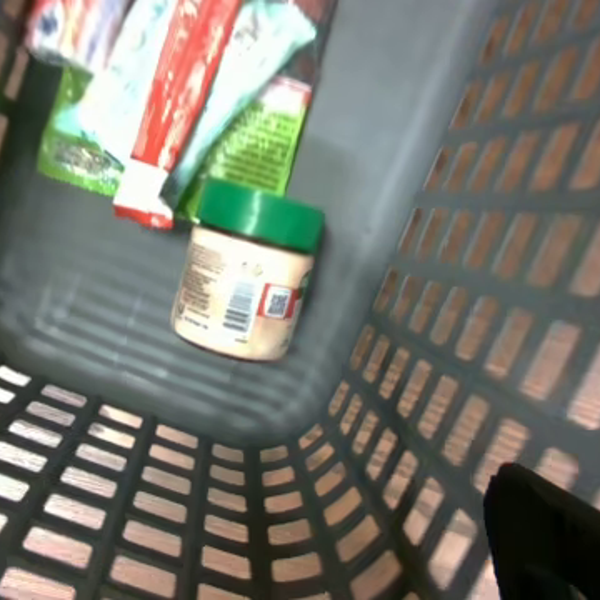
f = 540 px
Q1. The green-lidded jar at column 259, row 230 sits on which side of the fingers, left or right? Answer in JSON.
A1. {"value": "right"}

Q2. The green packet at column 252, row 155 sits on which side of the fingers, left or right? Answer in JSON.
A2. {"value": "right"}

Q3. What distance is the barcode at column 240, row 305 from the robot's fingertips (mm)? Answer in JSON.
A3. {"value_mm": 173}

Q4. The green packet at column 252, row 155 is how far from the camera (mm)? Answer in JSON.
A4. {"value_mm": 308}

Q5. Give the along-axis distance from the fingertip plane to the green-lidded jar at column 259, row 230. In mm, please. Answer in JSON.
A5. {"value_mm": 177}

Q6. how much up/down does the arm need to go, in the end effector's frame, to face the green packet at column 252, row 155 straight on
In mm, please. Answer in JSON. Use signs: + is down.
A6. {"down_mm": -11}

